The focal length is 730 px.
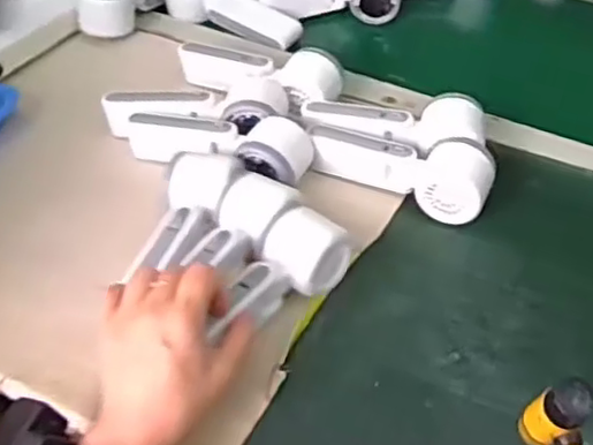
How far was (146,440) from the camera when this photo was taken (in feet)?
1.424

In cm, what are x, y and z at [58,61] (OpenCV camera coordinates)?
(-25.0, -17.0, 80.8)

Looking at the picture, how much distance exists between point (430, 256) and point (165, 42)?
0.428m

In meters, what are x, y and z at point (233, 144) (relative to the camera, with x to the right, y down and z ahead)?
(-0.054, -0.068, 0.647)

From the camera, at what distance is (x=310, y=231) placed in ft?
1.801

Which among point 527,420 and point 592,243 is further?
point 592,243

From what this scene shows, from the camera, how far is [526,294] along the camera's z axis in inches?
21.86

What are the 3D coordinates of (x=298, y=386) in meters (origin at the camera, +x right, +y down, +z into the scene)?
(0.003, 0.116, 0.515)

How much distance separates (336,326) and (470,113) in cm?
24.1

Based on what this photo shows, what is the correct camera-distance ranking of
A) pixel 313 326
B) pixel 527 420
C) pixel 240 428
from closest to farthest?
1. pixel 527 420
2. pixel 240 428
3. pixel 313 326

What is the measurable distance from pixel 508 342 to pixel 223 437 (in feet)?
0.704

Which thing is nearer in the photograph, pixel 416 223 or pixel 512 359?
pixel 512 359

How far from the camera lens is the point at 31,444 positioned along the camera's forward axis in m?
0.430

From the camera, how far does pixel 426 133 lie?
655 mm

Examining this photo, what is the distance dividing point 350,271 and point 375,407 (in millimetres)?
122

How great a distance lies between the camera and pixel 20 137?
2.483ft

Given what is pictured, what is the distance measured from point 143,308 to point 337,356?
0.145 metres

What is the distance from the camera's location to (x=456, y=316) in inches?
21.62

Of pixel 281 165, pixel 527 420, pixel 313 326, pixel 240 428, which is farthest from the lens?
pixel 281 165

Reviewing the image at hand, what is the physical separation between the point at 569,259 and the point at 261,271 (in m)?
0.253

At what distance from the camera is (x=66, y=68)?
807mm

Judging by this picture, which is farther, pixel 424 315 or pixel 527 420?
pixel 424 315

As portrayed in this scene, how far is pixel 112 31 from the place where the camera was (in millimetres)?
827
